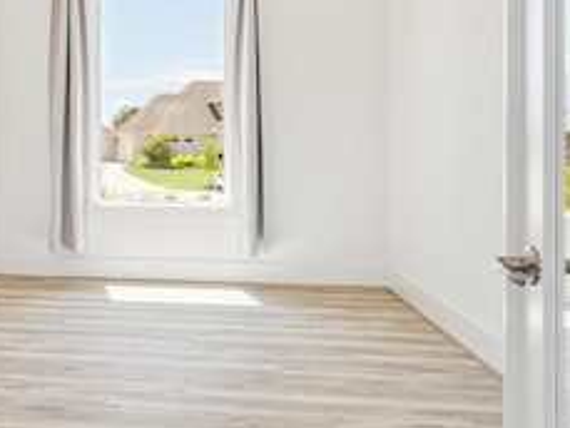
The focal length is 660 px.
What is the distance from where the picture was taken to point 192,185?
16.3 feet

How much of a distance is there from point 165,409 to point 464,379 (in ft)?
4.29

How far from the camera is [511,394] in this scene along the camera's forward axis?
1333 millimetres

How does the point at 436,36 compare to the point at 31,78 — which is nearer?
the point at 436,36

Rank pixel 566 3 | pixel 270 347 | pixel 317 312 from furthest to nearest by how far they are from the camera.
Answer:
pixel 317 312 → pixel 270 347 → pixel 566 3

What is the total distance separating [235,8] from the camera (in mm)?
4654

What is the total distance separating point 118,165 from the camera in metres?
4.87

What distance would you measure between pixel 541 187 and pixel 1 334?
2842mm

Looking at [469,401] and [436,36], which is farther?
[436,36]

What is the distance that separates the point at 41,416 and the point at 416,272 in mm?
2627

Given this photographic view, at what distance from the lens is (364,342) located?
3629 millimetres

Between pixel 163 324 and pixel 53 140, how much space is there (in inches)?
67.6

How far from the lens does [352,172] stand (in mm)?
4913

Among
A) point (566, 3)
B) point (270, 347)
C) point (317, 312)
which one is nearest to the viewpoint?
point (566, 3)

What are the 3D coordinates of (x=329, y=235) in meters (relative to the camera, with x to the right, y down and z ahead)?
(0.25, 0.13, 4.93)

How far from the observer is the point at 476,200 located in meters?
3.39

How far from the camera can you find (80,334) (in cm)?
335

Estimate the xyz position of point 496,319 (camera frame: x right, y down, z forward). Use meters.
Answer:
(0.83, 0.43, 3.24)

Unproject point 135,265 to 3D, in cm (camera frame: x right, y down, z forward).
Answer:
(-110, 37, 478)

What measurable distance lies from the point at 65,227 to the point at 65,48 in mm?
1293

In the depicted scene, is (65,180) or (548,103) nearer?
(548,103)

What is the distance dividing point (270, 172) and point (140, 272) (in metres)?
1.17

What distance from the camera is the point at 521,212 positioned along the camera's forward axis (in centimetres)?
127
